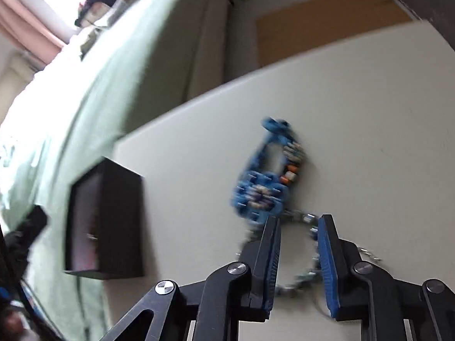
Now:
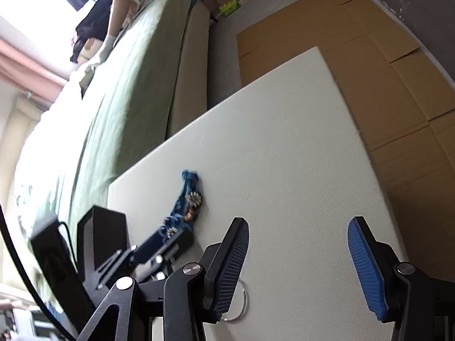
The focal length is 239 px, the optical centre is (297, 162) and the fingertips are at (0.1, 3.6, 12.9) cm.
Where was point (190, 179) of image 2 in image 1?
[282, 129]
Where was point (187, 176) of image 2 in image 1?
[274, 125]
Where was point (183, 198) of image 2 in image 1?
[265, 153]
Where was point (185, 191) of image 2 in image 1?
[273, 144]
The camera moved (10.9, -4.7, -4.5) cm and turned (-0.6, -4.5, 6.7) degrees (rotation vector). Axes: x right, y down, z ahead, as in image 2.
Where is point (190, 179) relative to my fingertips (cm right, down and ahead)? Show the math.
Match in image 1: (282, 129)
Lens distortion: small
Corrected for the turn = (282, 129) rotated by (0.6, 4.5, -6.7) degrees = (297, 127)
Disparity in x = 297 - 190 = 107 px
Pixels from centre = 297 - 297 = 0 px
Depth = (focal length * move right - pixels from centre * move ahead) / disparity = (239 * 10.9 - 0 * (-4.5)) / 107 = (2605.1 - 0) / 107 = 2605.1 / 107 = 24.3 cm
Right of the camera: about -11.7 cm
Down from the camera: about 1.9 cm
From the fingertips = (right, down, depth) - fingertips = (-11.7, 1.9, 24.3) - (0.1, 3.6, 12.9) = (-11.8, -1.7, 11.4) cm
Between the fingers? no
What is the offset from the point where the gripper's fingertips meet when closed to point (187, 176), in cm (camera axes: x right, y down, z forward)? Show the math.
Match in image 1: (274, 125)
Lens distortion: too large to triangulate
Depth: about 23.8 cm
Right of the camera: about -11.8 cm
Down from the camera: about 1.5 cm
From the fingertips = (right, down, depth) - fingertips = (-11.8, 1.5, 23.8) - (0.1, 3.6, 12.9) = (-11.9, -2.1, 10.9) cm
Between the fingers? no
